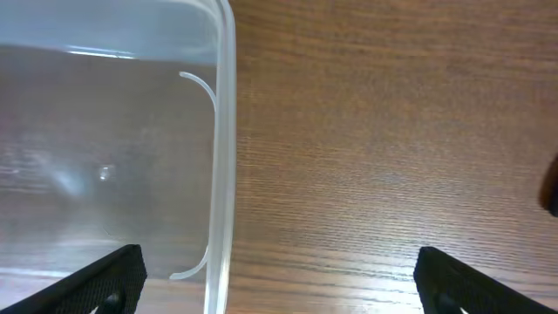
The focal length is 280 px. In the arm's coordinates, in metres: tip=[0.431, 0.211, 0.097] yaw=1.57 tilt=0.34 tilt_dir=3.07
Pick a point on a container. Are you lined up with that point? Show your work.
Container: pixel (119, 65)
Going straight down, the gripper lands at: (273, 192)
Error right in the image ~ -0.105 m
Error up in the image ~ 0.086 m
Image right, in the arm's axes = (cos(yaw), sin(yaw)) = (cos(1.57), sin(1.57)) = (0.001, 1.000)
Image up, in the arm's axes = (-sin(yaw), cos(yaw)) = (-1.000, 0.001)
Move = error right * image right + error up * image up = -0.105 * (0.001, 1.000) + 0.086 * (-1.000, 0.001) = (-0.086, -0.105) m
Goal = tip + move = (0.431, 0.211) + (-0.086, -0.105) = (0.345, 0.106) m
Distance to move = sqrt((-0.086)**2 + (-0.105)**2) = 0.136 m
Lined up (within 0.02 m)? 0.136 >= 0.02, so no
